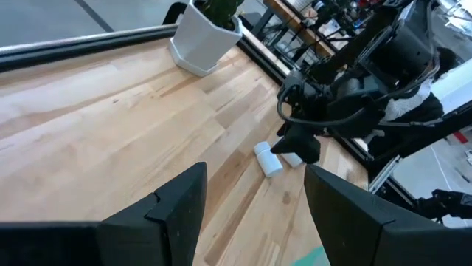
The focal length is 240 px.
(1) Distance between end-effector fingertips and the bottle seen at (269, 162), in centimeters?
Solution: Approximately 40.2 centimeters.
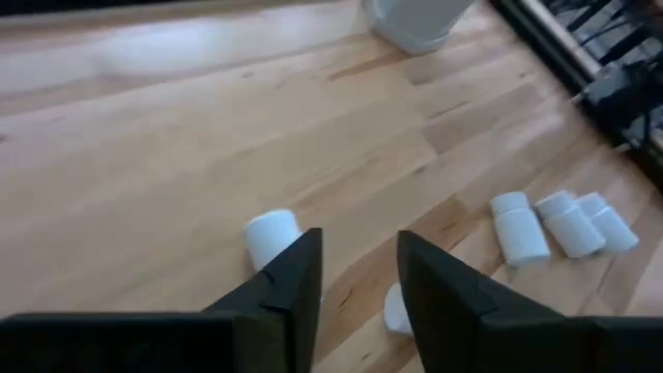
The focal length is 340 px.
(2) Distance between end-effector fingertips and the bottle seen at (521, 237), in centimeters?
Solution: Approximately 28.6 centimeters.
